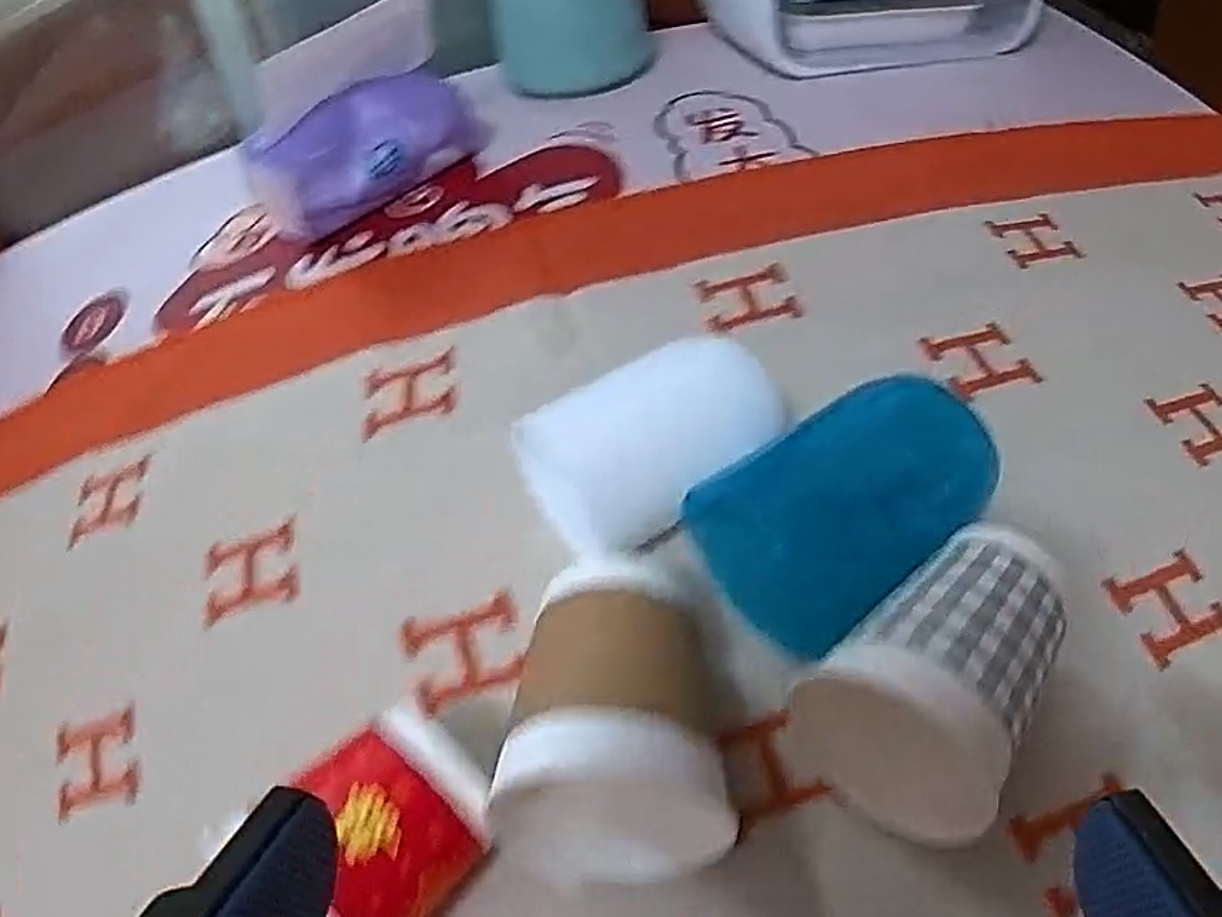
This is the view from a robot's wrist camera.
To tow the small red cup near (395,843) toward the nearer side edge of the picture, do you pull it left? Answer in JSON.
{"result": "yes"}
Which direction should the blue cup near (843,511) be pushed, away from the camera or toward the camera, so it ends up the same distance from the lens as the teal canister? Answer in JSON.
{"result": "away from the camera"}
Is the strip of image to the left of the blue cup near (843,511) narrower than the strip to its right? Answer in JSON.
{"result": "no"}
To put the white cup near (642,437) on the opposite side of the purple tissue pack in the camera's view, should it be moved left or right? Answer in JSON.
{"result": "left"}
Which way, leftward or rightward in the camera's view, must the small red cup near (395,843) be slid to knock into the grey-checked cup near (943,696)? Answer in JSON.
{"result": "rightward"}
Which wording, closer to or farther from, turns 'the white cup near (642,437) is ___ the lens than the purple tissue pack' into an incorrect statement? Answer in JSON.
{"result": "farther from"}
